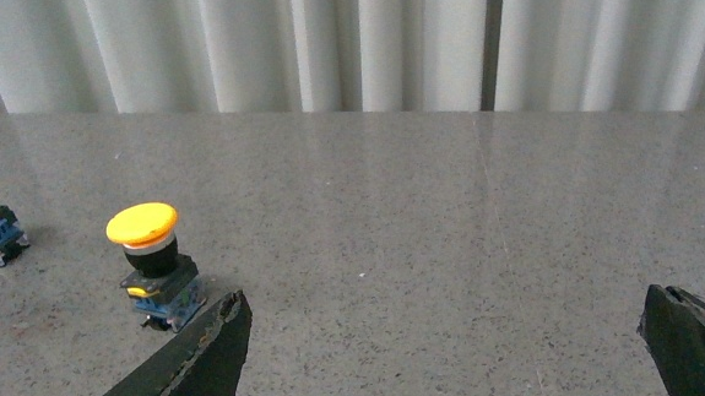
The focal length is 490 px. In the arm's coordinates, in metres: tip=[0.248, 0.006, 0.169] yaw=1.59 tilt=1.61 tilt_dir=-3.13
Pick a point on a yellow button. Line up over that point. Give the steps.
Yellow button: at (151, 261)
Going straight down, the gripper lands: below the picture
Offset right in the picture ≈ -0.156 m
Offset up in the picture ≈ 0.160 m
Picture right, in the arm's axes = (cos(yaw), sin(yaw)) = (cos(1.59), sin(1.59)) = (-0.019, 1.000)
Picture up, in the arm's axes = (-sin(yaw), cos(yaw)) = (-1.000, -0.019)
Move = offset right * picture right + offset up * picture up = -0.156 * (-0.019, 1.000) + 0.160 * (-1.000, -0.019) = (-0.157, -0.159) m
Goal = tip + move = (0.248, 0.006) + (-0.157, -0.159) = (0.091, -0.153) m
Distance to move = sqrt((-0.157)^2 + (-0.159)^2) = 0.223 m
Lined up already (within 0.02 m)? 0.223 >= 0.02, so no
